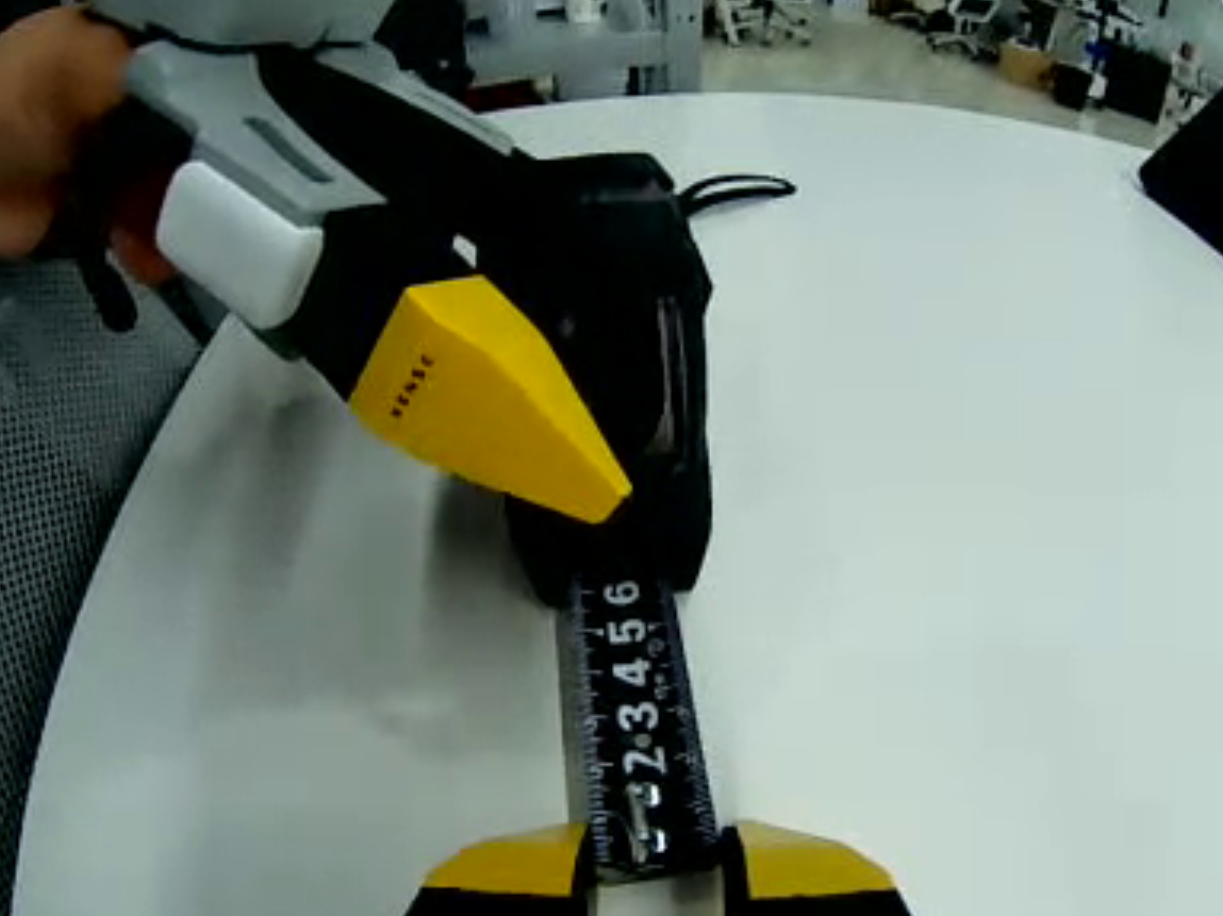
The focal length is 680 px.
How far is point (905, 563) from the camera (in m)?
0.165
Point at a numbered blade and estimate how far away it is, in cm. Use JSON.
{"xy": [630, 706], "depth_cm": 12.6}
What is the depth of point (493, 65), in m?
0.765
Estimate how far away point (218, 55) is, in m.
0.102
